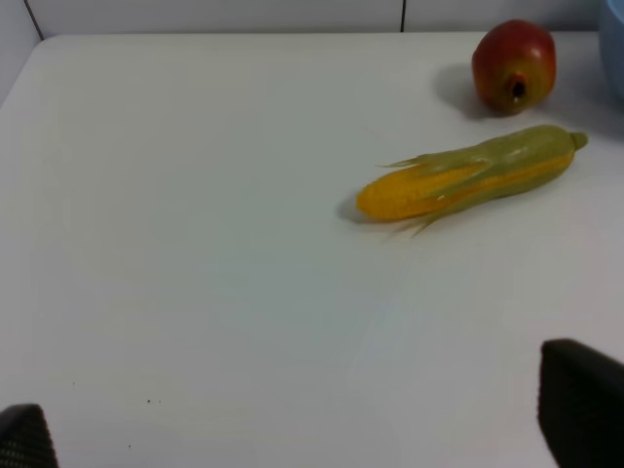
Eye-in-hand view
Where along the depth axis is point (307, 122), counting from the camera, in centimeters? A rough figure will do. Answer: 52
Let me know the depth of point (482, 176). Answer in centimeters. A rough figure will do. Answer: 42
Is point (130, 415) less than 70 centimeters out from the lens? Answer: Yes.
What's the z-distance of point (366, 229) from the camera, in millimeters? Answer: 436
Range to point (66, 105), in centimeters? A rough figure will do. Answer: 54
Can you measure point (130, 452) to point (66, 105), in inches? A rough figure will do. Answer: 13
